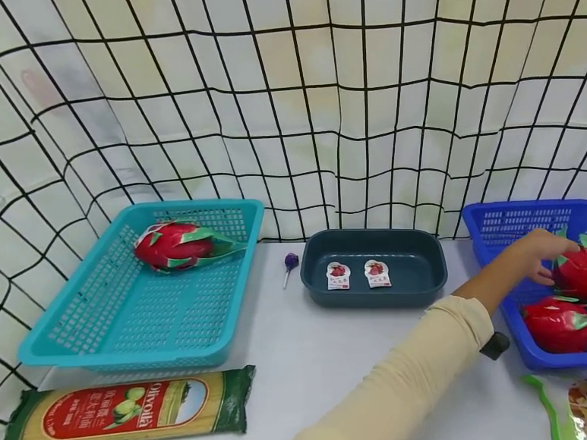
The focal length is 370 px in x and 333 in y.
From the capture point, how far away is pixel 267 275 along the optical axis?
2.288 feet

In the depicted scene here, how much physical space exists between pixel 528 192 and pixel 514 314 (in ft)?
0.97

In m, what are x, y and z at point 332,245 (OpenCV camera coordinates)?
(0.076, 0.055, 0.715)

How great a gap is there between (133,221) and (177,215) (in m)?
0.07

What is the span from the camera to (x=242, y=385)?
0.52m

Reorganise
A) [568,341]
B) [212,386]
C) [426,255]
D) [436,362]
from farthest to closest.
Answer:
[426,255] > [212,386] > [568,341] > [436,362]

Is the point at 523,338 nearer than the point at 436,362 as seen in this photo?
No

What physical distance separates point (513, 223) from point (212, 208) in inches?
22.57

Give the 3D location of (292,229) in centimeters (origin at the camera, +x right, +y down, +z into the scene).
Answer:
(-0.1, 2.1, 76.6)

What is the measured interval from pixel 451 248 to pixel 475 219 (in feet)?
0.31

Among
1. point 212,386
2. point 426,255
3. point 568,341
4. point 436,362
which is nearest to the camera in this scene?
point 436,362

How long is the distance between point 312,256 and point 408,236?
197mm

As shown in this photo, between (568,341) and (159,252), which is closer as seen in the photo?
(568,341)

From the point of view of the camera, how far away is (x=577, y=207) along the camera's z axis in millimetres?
602

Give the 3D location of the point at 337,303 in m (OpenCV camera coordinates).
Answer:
(0.076, 0.160, 0.626)

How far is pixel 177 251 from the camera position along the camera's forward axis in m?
0.68

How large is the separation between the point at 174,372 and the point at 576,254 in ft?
2.14

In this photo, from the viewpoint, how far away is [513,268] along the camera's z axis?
400mm

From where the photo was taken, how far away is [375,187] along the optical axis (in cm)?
67.1

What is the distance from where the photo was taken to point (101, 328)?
2.055 ft

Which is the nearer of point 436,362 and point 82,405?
point 436,362

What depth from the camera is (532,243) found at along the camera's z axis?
423 millimetres

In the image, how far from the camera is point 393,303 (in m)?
0.61
